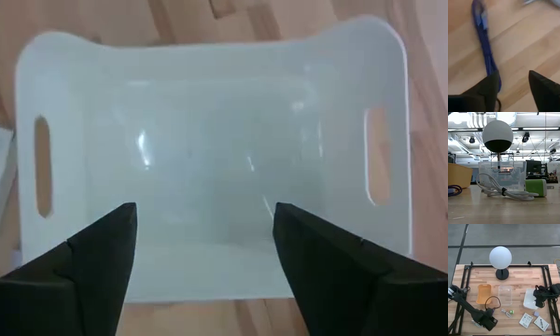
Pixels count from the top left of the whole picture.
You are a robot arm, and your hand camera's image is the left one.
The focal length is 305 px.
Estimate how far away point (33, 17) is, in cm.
23.2
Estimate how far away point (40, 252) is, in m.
0.167
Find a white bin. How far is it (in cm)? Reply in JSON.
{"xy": [211, 140], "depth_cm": 23.1}
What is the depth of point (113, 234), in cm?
7.7
